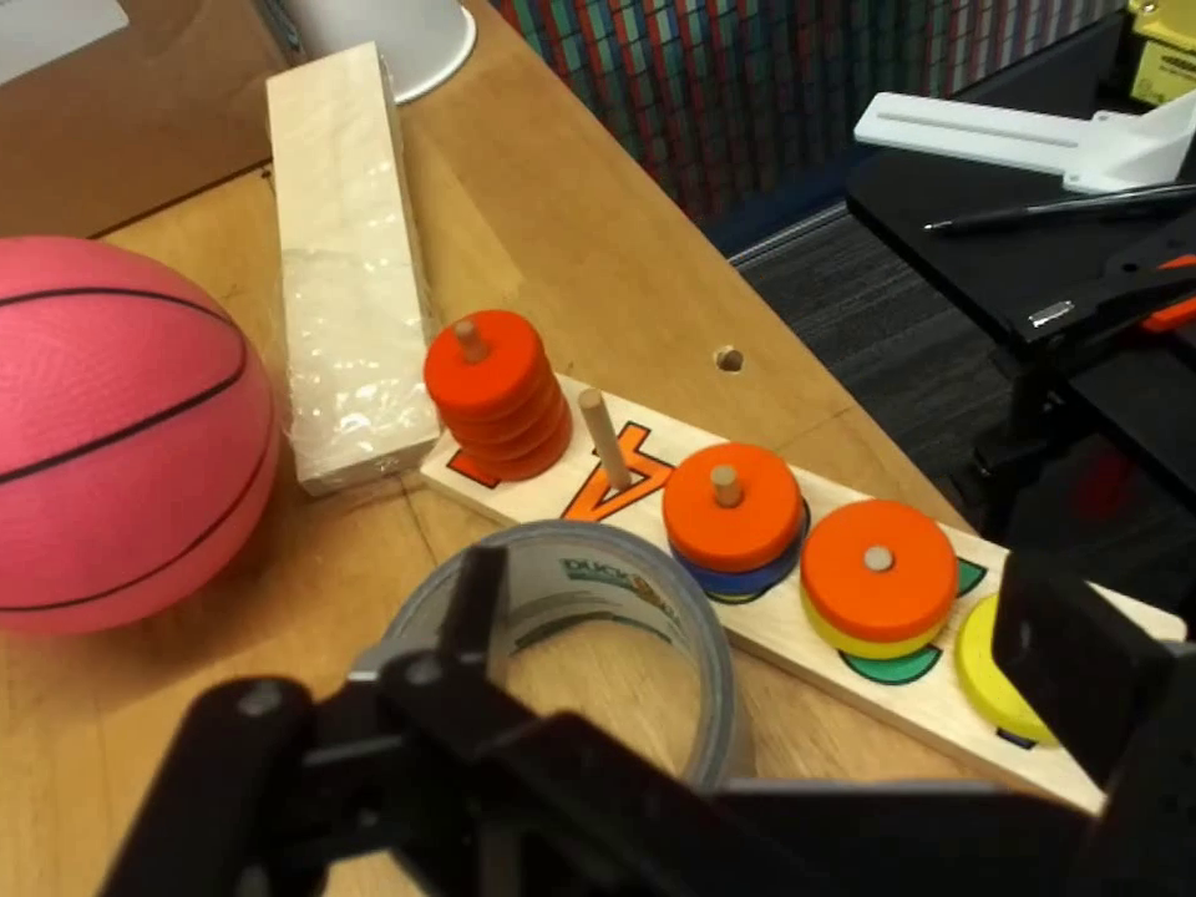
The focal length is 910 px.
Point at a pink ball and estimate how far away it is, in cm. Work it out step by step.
Position in the image: (52, 434)
Edge pixels: (36, 632), (68, 238)
Size in the image = √((68 − 36)² + (632 − 238)²) = 395 px
True size ≈ 10.6 cm
Depth = focal length × true size / size in the image = 910 × 10.6 / 395 = 24.4 cm
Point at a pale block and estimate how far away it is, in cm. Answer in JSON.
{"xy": [344, 284], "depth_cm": 34.6}
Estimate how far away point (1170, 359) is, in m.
0.416
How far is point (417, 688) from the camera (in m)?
0.111
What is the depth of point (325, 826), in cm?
11.1
